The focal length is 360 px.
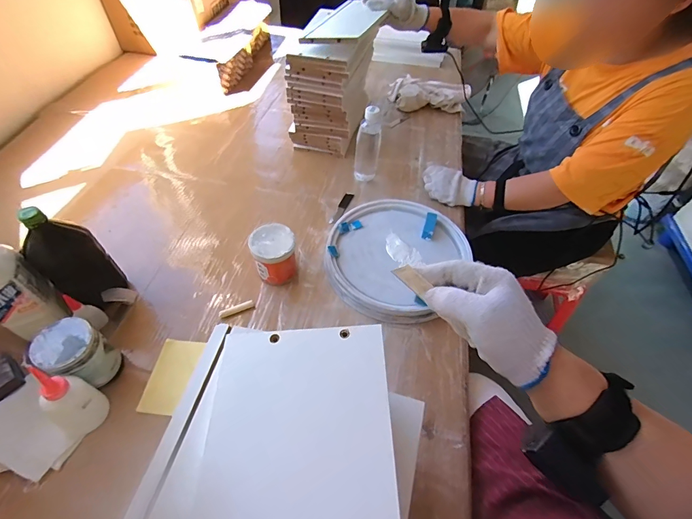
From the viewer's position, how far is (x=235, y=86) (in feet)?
4.184

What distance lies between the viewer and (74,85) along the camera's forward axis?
1.246 m

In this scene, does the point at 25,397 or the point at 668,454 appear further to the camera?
the point at 25,397

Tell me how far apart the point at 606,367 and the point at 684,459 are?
2160 millimetres

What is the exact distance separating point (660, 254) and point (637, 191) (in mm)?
1628

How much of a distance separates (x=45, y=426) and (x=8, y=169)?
893 millimetres

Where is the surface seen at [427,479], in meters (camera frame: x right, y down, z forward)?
(0.117, 0.317, 0.524)

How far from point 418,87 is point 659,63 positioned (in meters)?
0.686

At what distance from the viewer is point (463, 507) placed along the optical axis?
510 mm

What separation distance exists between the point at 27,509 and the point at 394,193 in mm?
893

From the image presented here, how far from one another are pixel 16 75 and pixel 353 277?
3.946 ft

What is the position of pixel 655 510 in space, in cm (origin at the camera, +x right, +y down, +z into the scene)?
(24.6, 20.1, 29.0)

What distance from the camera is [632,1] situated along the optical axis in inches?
26.98

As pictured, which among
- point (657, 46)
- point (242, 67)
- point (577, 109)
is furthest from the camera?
point (242, 67)

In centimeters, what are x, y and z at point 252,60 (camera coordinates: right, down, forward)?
(-35.1, -75.0, 137.1)

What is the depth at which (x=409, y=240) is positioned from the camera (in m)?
0.802

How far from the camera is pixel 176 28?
1293mm

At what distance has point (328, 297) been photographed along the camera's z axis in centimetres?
72.2

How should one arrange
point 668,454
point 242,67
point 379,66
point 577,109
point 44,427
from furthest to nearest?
point 379,66 → point 242,67 → point 577,109 → point 44,427 → point 668,454

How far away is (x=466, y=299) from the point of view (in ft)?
1.057

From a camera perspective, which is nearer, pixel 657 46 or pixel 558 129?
pixel 657 46

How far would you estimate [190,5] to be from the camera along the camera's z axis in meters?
1.224

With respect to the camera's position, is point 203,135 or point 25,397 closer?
point 25,397
